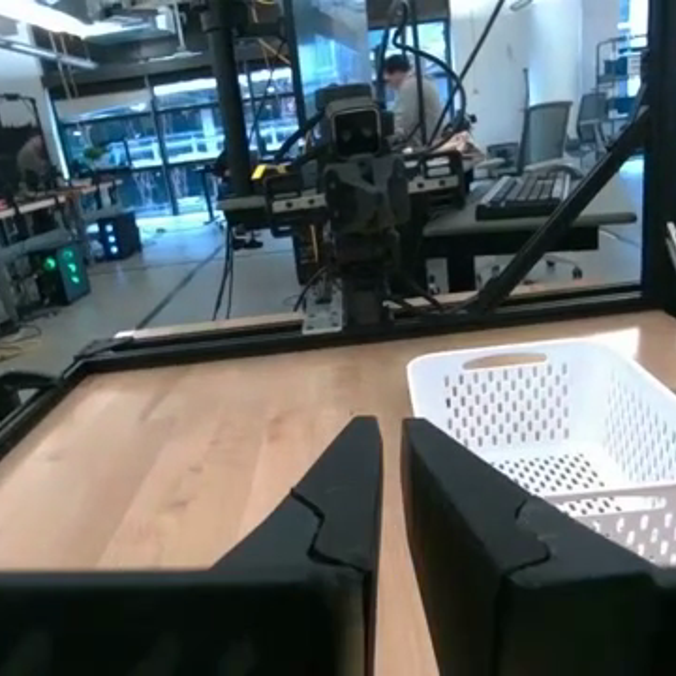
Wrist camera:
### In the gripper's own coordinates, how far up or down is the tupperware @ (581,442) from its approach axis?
It's 0.164 m down in the gripper's frame.

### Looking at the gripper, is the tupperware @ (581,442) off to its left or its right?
The tupperware @ (581,442)? right.

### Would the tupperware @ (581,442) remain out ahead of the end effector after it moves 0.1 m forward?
yes

